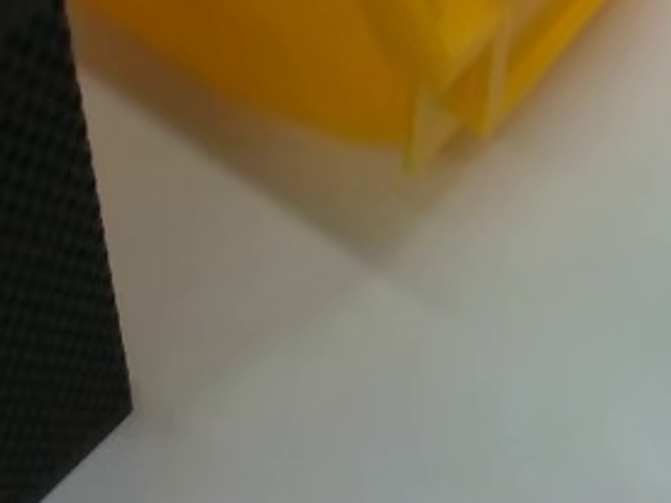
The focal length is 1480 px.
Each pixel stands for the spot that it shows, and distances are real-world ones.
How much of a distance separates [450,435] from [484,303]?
2.5 centimetres

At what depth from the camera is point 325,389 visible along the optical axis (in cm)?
24.4

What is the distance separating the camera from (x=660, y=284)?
0.256 m

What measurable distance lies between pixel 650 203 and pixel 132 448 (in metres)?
0.101

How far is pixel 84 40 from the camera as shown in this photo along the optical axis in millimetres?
279

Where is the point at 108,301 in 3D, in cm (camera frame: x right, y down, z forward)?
(-3.1, 0.7, 20.6)

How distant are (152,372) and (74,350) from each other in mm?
39

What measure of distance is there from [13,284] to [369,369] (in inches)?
3.16

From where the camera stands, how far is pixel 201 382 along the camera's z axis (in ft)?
0.800

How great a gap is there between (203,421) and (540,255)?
6.6cm

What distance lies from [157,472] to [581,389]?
0.070 metres

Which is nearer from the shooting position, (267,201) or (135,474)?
(135,474)

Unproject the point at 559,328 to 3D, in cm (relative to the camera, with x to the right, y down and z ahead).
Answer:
(3.8, 1.3, 25.1)

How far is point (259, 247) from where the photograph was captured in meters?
0.257

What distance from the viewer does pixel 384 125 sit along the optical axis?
23.1 cm

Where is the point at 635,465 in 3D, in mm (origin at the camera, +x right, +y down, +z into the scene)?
(48, 34, 238)

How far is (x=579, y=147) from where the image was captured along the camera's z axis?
271 mm

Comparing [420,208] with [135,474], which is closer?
[135,474]

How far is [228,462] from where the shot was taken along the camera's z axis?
0.777 feet

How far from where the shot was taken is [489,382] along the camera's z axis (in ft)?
0.805
